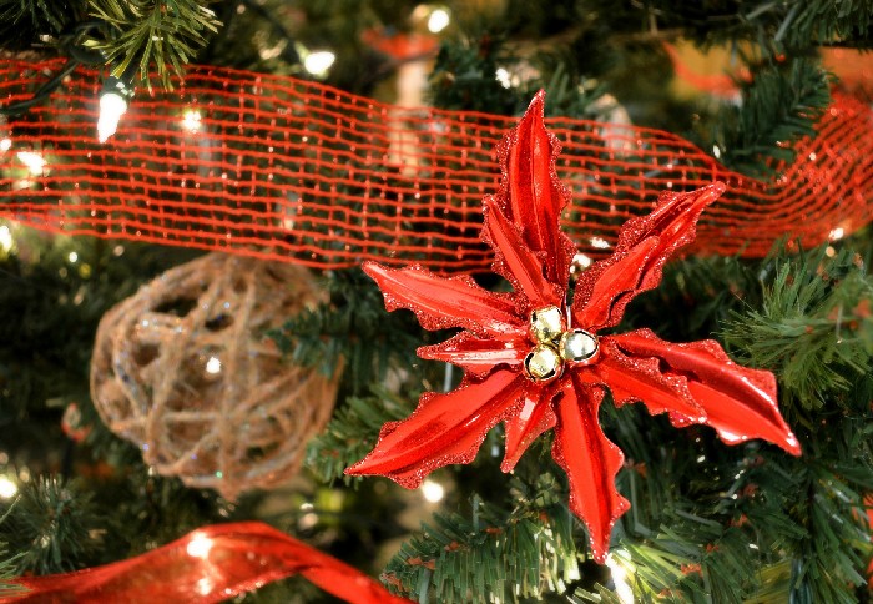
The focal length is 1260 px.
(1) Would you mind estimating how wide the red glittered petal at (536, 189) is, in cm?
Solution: roughly 2.5 centimetres
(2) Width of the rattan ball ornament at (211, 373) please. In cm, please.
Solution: 11.3 centimetres or so.
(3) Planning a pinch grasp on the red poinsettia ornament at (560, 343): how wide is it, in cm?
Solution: Around 17.7 centimetres, I'd say.
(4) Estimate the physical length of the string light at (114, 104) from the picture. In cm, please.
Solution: I'd say 3.4 centimetres.
